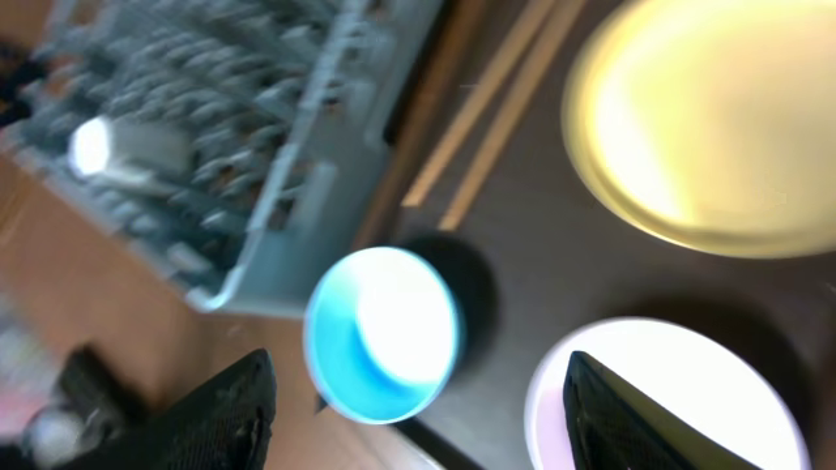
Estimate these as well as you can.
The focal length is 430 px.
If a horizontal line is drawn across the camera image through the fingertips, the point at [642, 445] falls below it.
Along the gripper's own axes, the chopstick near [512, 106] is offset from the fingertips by 74 millimeters right, 24 millimeters up and 268 millimeters forward.
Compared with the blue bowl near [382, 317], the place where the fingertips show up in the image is lower.
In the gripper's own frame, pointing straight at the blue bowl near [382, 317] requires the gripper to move down.
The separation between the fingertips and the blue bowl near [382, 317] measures 251 millimeters.
